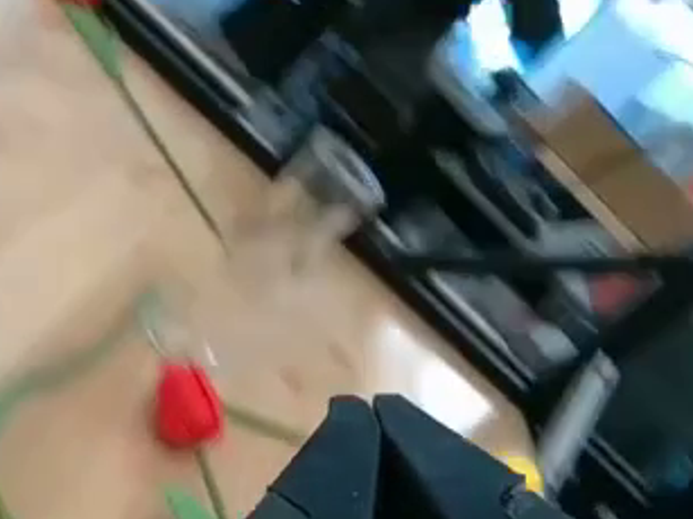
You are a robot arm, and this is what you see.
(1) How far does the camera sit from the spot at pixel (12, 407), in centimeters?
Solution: Approx. 29.5 centimeters.
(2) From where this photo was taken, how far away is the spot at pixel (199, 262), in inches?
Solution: Approx. 19.6 inches.
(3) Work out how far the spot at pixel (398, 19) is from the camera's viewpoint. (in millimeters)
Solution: Approx. 457 millimeters.
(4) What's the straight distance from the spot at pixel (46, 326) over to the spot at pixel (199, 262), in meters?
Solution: Approx. 0.163 meters.
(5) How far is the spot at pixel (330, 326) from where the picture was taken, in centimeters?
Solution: Approx. 59.0 centimeters.
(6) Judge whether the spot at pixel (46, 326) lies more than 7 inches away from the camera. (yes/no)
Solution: Yes.
